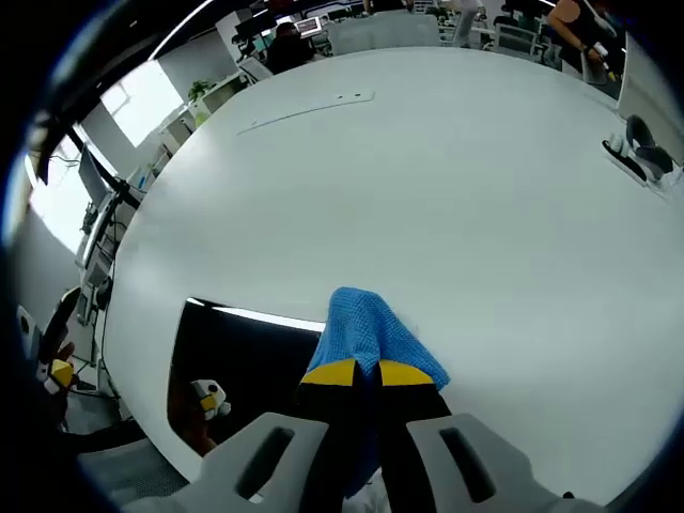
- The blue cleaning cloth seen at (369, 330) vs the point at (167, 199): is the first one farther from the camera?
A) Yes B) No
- B
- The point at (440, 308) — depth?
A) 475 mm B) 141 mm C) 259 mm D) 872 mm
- B
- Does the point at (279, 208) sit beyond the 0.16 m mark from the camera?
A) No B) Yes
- B
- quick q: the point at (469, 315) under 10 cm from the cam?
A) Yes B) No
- B
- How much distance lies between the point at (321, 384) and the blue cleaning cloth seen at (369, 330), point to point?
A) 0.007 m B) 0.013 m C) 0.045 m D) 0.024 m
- C
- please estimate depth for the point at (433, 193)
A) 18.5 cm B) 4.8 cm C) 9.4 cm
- A
